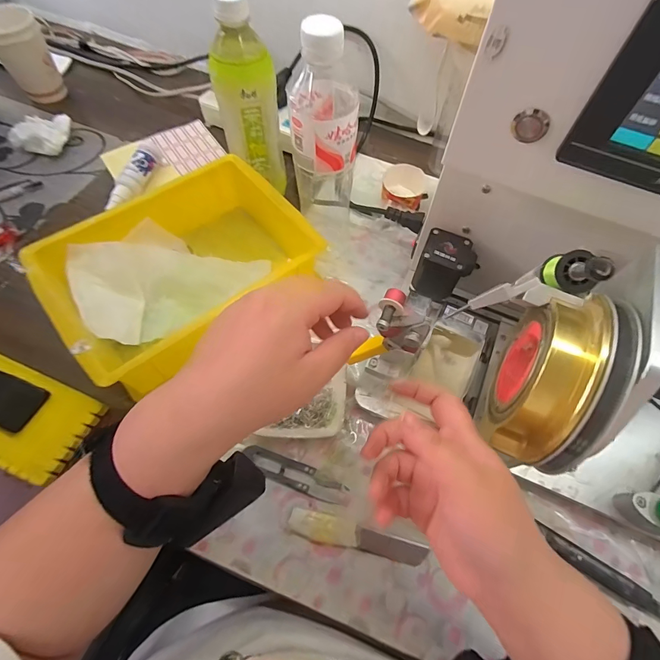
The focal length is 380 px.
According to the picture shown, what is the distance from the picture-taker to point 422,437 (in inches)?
8.06

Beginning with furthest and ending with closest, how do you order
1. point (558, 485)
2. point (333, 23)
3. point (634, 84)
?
point (558, 485) → point (333, 23) → point (634, 84)

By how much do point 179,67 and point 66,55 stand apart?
6.83 inches

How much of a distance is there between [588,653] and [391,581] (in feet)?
0.560

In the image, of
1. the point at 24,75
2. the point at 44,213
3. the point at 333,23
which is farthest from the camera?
the point at 24,75

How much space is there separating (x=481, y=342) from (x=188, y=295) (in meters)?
0.319

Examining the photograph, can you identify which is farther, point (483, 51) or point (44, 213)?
point (44, 213)

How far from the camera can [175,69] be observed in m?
0.632

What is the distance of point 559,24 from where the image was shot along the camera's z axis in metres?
0.178

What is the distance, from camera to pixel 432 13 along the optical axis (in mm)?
360

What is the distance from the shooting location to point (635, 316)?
20.2 centimetres

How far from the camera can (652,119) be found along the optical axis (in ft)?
0.615

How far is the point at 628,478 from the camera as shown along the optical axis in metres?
0.334

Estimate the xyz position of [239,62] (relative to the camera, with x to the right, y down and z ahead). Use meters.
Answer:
(-0.082, -0.247, 0.348)

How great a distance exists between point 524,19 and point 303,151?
198 millimetres

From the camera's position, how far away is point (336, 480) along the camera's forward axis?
35.1 centimetres

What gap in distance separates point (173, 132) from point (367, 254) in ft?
1.151

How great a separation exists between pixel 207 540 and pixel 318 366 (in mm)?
216

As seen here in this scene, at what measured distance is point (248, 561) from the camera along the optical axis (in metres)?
0.326

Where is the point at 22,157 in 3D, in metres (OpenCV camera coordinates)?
(-0.421, -0.239, 0.542)

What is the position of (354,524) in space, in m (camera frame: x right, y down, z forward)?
(0.023, 0.171, 0.333)
